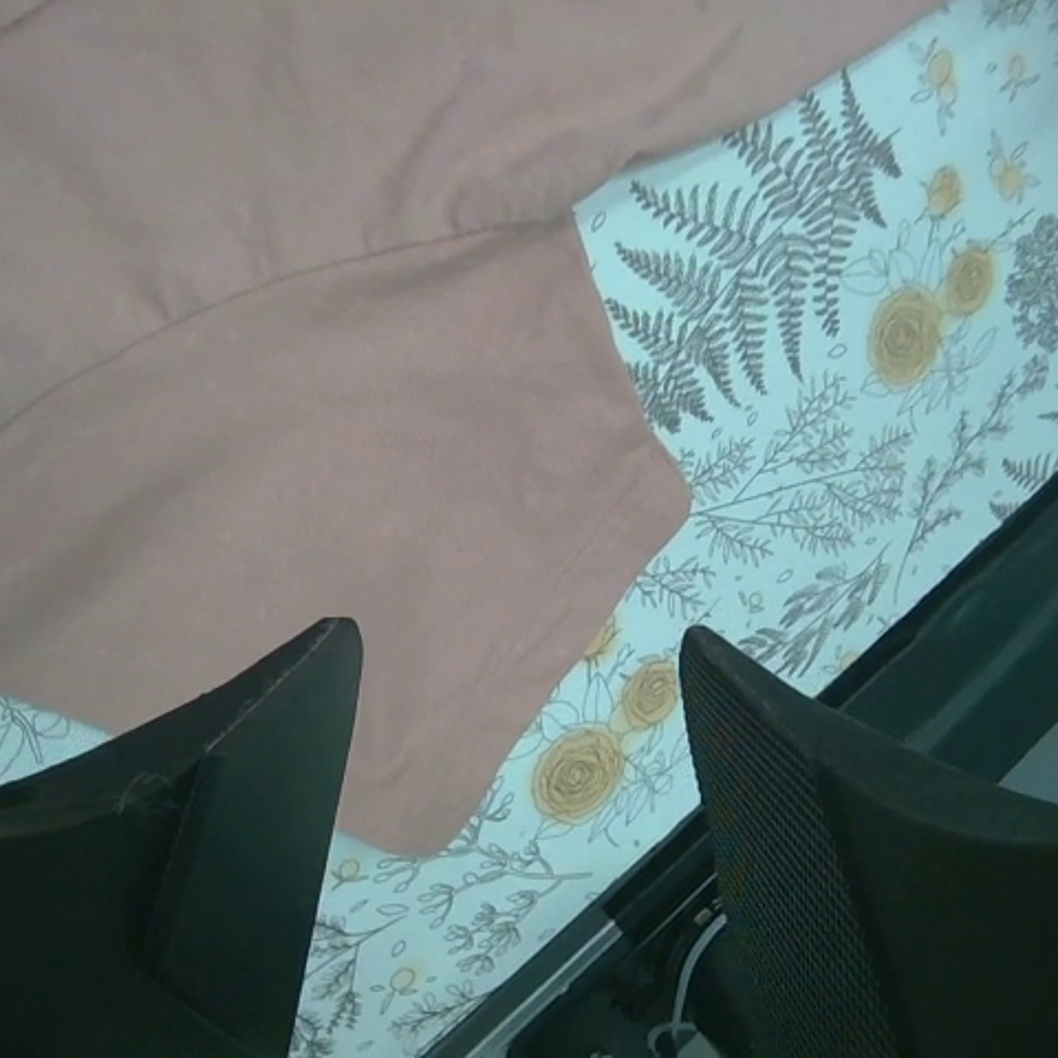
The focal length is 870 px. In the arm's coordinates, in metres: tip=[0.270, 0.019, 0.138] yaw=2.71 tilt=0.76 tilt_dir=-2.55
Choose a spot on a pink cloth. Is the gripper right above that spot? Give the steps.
Pink cloth: pixel (221, 340)
Where the gripper would land: (329, 504)
Error right in the image ≈ -0.028 m
Error up in the image ≈ 0.049 m
Image right, in the arm's axes = (cos(yaw), sin(yaw)) = (cos(2.71), sin(2.71)) = (-0.908, 0.418)
Image up, in the arm's axes = (-sin(yaw), cos(yaw)) = (-0.418, -0.908)
Move = error right × image right + error up × image up = -0.028 × (-0.908, 0.418) + 0.049 × (-0.418, -0.908) = (0.005, -0.056) m
New position = tip + move = (0.270, 0.019) + (0.005, -0.056) = (0.275, -0.037) m
Length of the move = √(0.005² + (-0.056)²) = 0.056 m
Lined up (within 0.02 m)? 0.056 ≥ 0.02, so no
